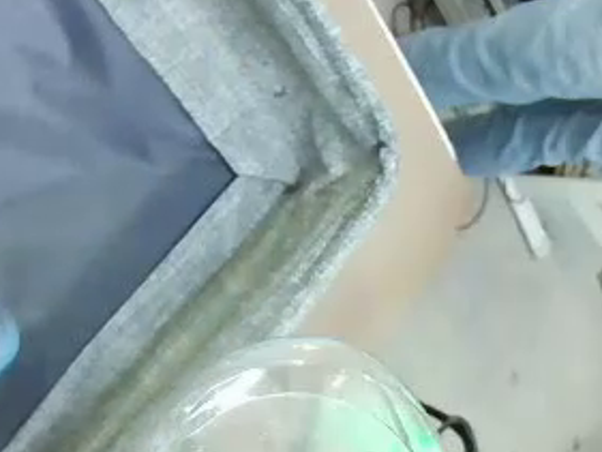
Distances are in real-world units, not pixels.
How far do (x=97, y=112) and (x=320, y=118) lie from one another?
0.348ft

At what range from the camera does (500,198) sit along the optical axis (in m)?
1.89

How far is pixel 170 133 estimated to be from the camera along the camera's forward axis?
365 mm

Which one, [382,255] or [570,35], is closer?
[382,255]

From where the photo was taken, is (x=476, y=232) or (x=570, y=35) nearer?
(x=570, y=35)

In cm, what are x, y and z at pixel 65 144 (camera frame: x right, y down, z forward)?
(-10.4, -3.7, 33.3)

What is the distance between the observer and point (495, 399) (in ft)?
6.52

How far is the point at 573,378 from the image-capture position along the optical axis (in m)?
2.21

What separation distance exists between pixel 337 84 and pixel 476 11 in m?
1.33

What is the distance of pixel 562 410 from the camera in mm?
2202

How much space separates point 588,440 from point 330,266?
7.511 ft

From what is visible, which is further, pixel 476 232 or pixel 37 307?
pixel 476 232

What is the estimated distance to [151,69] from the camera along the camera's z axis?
1.165ft

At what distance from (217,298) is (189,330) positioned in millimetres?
20

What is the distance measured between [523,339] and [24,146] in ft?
6.18

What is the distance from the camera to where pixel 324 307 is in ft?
1.45

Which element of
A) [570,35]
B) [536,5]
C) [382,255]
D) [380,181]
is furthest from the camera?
[536,5]

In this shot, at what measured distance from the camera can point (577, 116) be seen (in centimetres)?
111.6

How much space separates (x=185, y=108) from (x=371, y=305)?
0.17 metres

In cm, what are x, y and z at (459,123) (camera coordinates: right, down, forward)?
(28.3, -18.6, 136.4)

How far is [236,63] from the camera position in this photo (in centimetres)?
37.0

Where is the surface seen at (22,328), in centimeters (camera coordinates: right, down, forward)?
(-12.3, 4.4, 32.6)

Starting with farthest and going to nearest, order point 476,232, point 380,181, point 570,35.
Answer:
point 476,232 > point 570,35 > point 380,181
